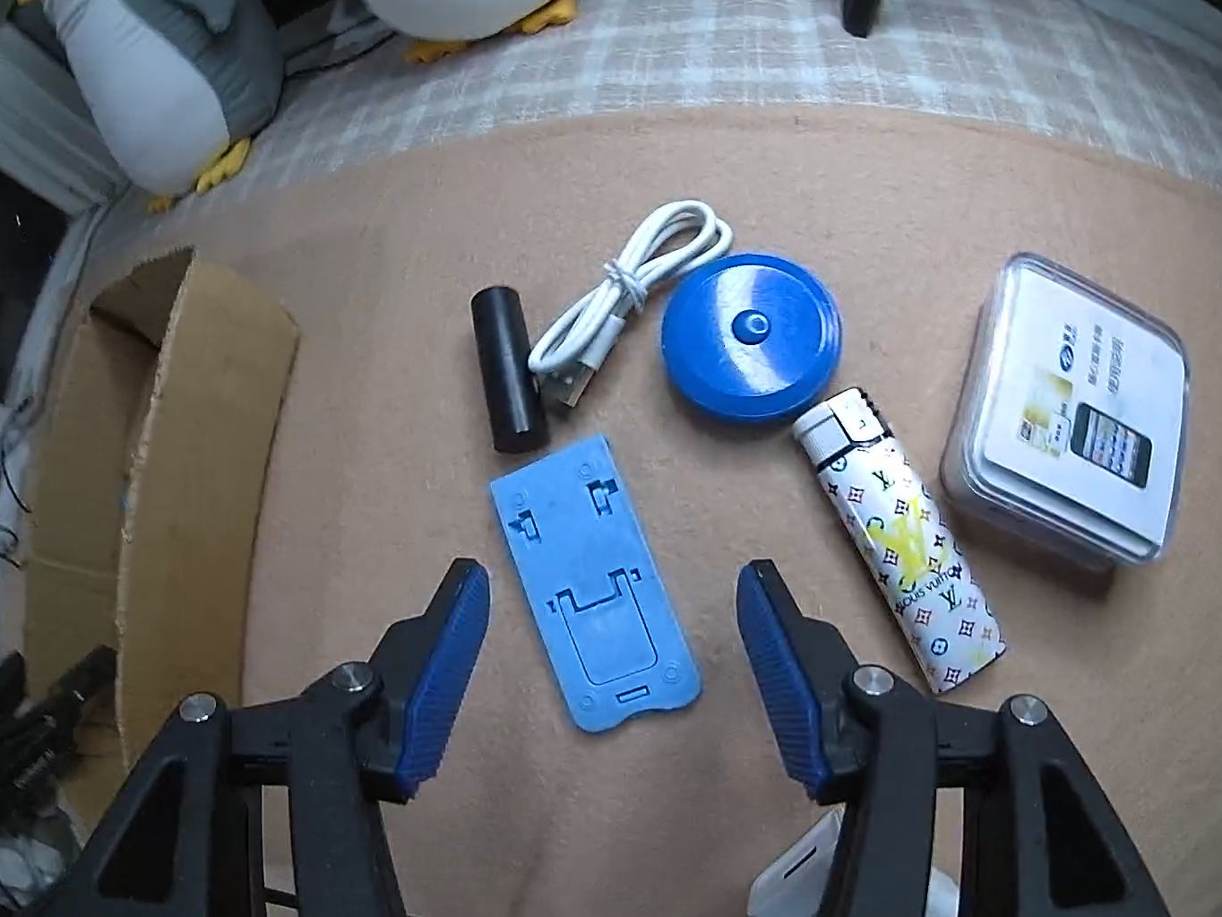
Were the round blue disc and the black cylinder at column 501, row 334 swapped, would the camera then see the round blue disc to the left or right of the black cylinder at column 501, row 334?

Left

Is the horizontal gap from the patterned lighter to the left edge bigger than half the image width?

Yes

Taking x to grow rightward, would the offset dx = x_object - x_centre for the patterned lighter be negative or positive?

Positive

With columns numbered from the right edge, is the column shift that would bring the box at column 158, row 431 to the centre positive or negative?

Negative

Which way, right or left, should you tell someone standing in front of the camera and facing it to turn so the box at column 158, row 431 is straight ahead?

Right

